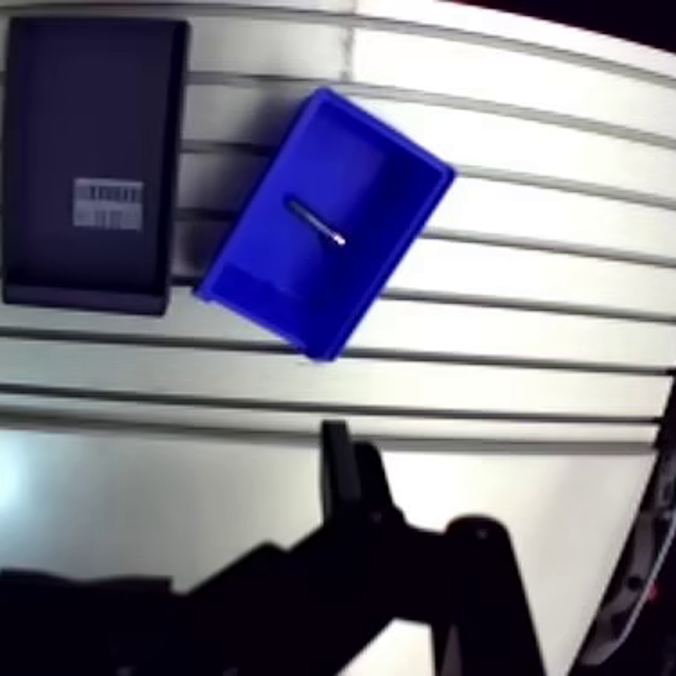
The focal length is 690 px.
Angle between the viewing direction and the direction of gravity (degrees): 22
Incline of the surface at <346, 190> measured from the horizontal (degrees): 1
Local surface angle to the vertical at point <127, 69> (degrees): 90
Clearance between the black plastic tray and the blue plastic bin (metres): 0.027
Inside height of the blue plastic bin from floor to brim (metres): 0.073
